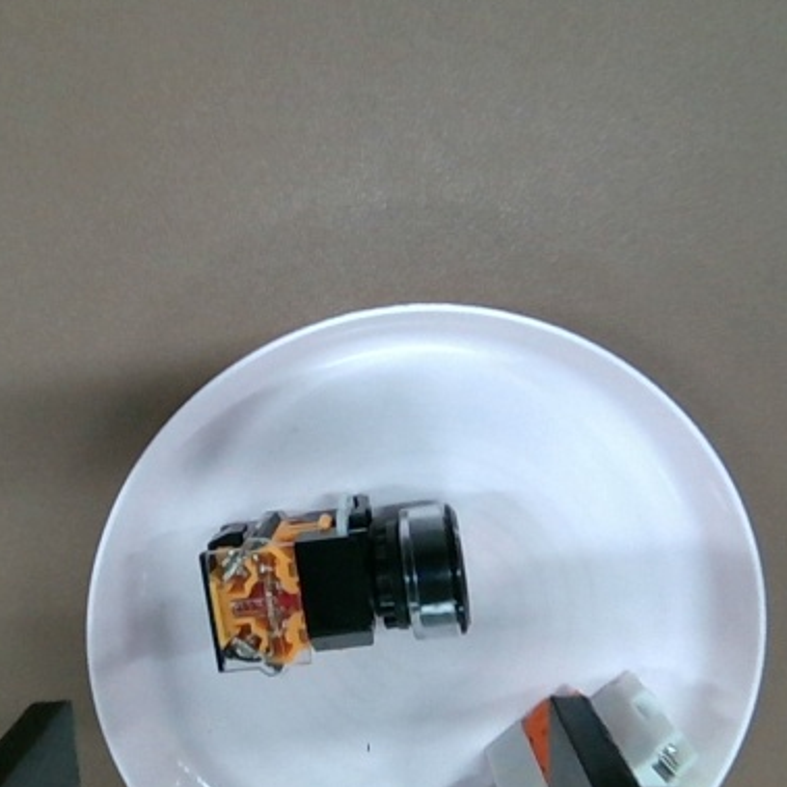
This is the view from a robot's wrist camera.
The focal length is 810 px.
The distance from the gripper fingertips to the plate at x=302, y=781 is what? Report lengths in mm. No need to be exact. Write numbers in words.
ninety millimetres
